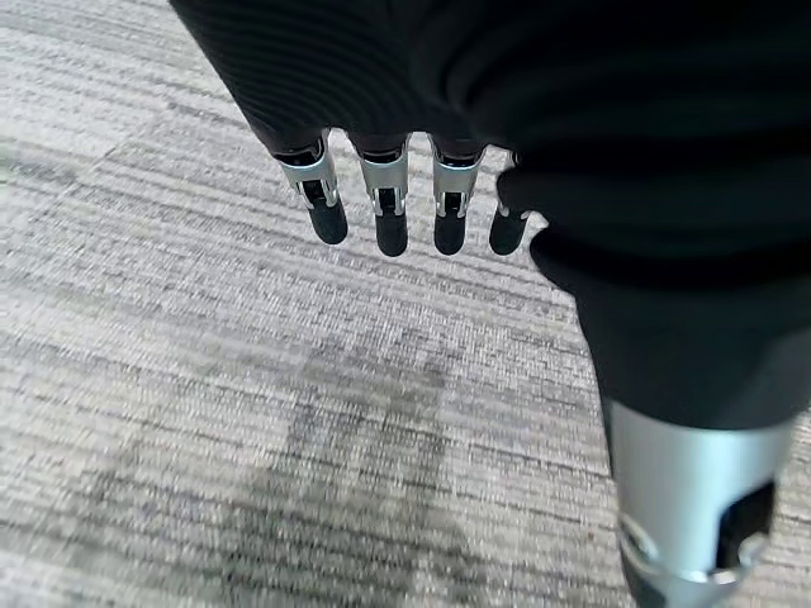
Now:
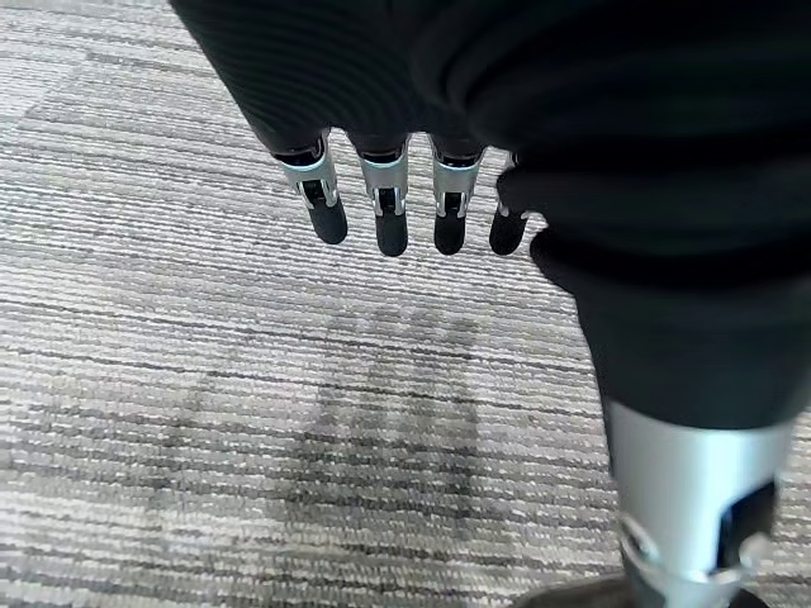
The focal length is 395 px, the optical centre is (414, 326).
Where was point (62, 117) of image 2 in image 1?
[141, 163]
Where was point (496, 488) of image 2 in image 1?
out of view
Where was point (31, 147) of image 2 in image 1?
[107, 191]
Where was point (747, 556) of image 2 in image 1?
on the gripper
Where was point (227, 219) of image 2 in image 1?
[294, 285]
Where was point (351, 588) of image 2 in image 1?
out of view
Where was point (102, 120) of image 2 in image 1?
[179, 172]
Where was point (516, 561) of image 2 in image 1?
out of view
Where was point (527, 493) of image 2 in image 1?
out of view
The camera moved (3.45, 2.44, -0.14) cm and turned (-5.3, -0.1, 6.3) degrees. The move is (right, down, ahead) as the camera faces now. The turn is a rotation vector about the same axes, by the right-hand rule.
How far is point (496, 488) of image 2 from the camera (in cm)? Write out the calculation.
Same point in image 1: out of view, so can't triangulate
Depth by eye: about 17.0 cm
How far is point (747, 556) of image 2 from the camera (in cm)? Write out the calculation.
Same point in image 1: it moves with the camera, so can't triangulate
Depth by eye: about 6.8 cm
